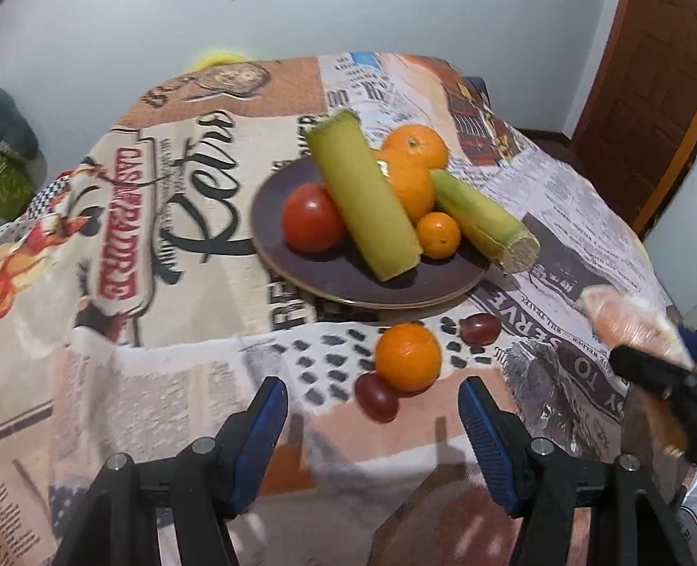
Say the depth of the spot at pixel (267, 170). around 31.1 cm
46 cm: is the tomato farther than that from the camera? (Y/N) N
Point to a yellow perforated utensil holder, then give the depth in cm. not visible
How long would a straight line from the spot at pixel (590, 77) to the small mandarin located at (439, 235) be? around 219.6 cm
